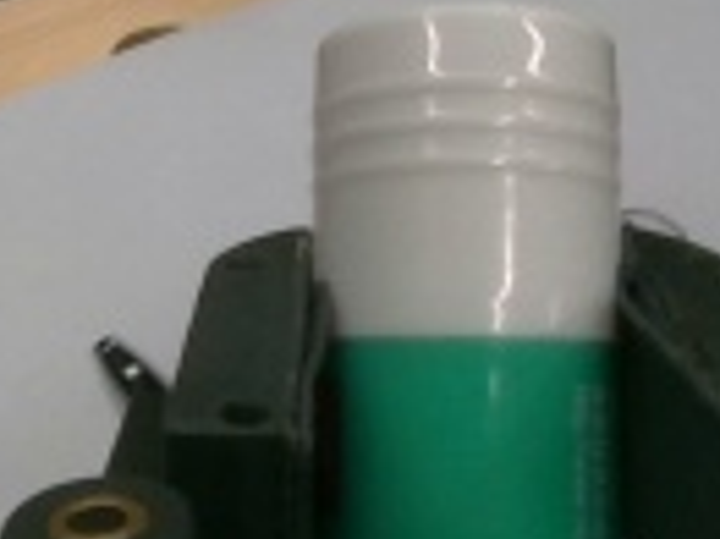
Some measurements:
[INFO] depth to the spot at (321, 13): 0.516 metres
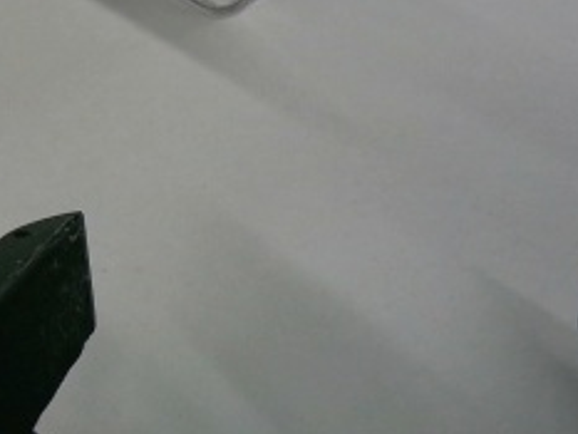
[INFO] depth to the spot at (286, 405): 0.114 metres
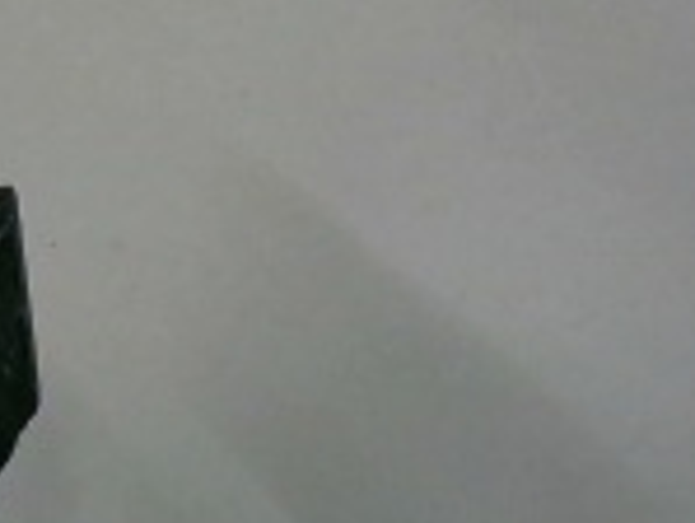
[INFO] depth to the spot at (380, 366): 0.123 metres
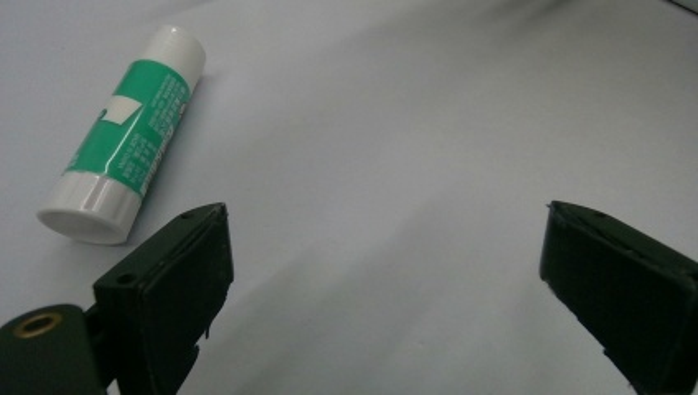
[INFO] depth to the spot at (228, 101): 0.173 metres
